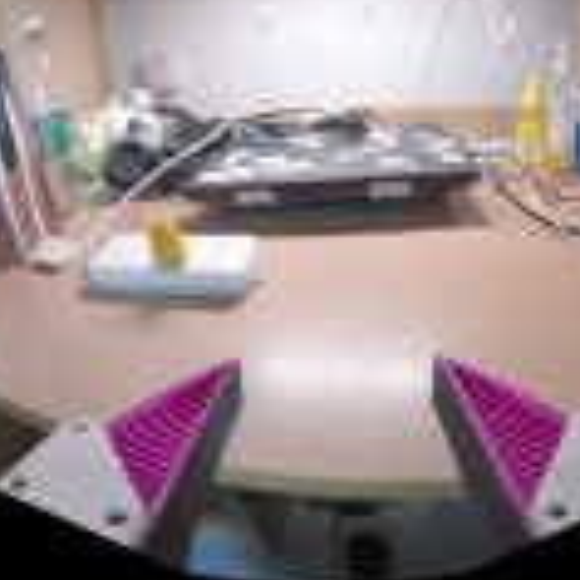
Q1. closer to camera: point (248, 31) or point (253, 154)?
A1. Point (253, 154).

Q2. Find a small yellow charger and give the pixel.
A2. (169, 243)

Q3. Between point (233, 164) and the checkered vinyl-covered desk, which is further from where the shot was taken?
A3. I can't spot any checkered vinyl-covered desk.

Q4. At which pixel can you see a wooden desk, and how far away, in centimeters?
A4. (366, 317), 35.5 cm

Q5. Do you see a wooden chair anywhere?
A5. nope

